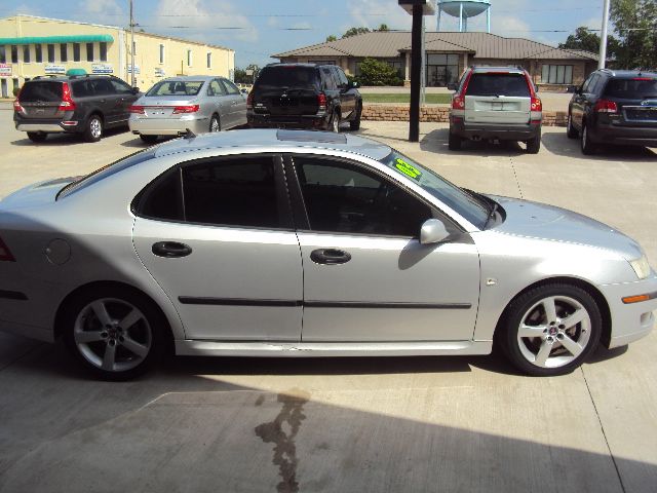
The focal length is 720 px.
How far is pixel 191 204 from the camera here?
14.2 feet

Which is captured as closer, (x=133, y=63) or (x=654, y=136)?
(x=654, y=136)

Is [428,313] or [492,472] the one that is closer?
[492,472]

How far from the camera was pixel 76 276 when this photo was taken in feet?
13.9

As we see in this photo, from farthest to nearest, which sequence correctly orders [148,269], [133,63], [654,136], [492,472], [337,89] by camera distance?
[133,63] > [337,89] > [654,136] > [148,269] > [492,472]

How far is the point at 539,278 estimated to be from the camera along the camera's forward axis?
14.1 ft

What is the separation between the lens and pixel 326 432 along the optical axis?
3.88m

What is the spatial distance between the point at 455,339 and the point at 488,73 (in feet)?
35.9

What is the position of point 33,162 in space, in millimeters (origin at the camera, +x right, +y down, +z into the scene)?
(-5754, -1631, 14031)

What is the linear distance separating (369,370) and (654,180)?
9157 mm

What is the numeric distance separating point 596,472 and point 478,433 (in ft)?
2.06

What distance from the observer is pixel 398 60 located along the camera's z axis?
62.3 meters

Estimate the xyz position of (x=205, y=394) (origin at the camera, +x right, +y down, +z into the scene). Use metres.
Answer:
(-0.74, 0.89, 4.32)

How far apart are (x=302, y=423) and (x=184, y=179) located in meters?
1.62

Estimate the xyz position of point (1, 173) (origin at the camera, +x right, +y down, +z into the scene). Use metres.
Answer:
(-5.85, -1.31, 12.87)

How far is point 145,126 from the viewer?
1548cm

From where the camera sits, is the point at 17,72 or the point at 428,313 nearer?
the point at 428,313

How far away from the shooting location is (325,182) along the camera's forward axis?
445 cm

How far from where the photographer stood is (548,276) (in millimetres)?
4305

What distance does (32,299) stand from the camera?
4355 millimetres

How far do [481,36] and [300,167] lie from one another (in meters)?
65.2

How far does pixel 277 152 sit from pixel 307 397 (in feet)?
4.90

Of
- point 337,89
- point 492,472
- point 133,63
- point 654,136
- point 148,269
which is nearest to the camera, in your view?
point 492,472
